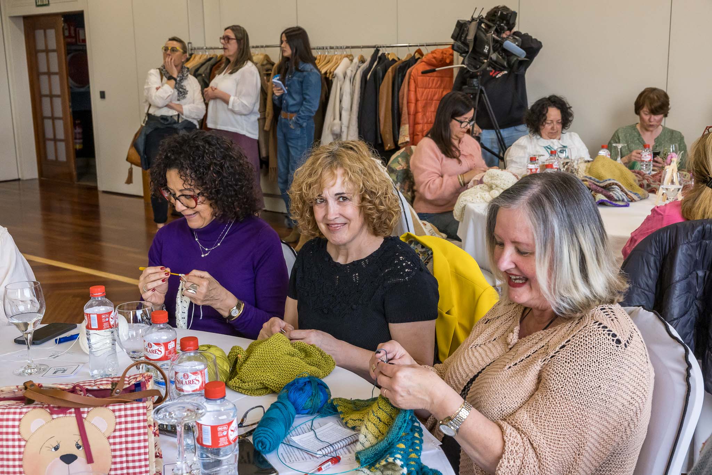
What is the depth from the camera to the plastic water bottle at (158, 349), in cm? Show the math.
Edges: (159, 310), (162, 389)
Physical span across the line of sight ≈ 18.5 cm
Span in the image = sqrt((162 - 159)^2 + (389 - 310)^2) = 79 px
Focal length ≈ 650 px
Depth = focal length * physical span / span in the image = 650 * 18.5 / 79 = 152.2 cm
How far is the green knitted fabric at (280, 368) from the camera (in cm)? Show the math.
Edges: (227, 385), (329, 355)
Physical span across the line of sight ≈ 24.8 cm
Span in the image = sqrt((329 - 227)^2 + (385 - 355)^2) = 106 px
Depth = focal length * physical span / span in the image = 650 * 24.8 / 106 = 152.1 cm
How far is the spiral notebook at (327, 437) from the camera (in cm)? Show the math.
Edges: (288, 438), (358, 436)
Physical span across the line of sight ≈ 13.9 cm
Span in the image = sqrt((358 - 288)^2 + (438 - 436)^2) = 70 px
Depth = focal length * physical span / span in the image = 650 * 13.9 / 70 = 129.1 cm
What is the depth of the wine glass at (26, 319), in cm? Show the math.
Edges: (22, 280), (33, 375)
Physical span across the line of sight ≈ 24.0 cm
Span in the image = sqrt((33 - 22)^2 + (375 - 280)^2) = 96 px
Depth = focal length * physical span / span in the image = 650 * 24.0 / 96 = 162.5 cm
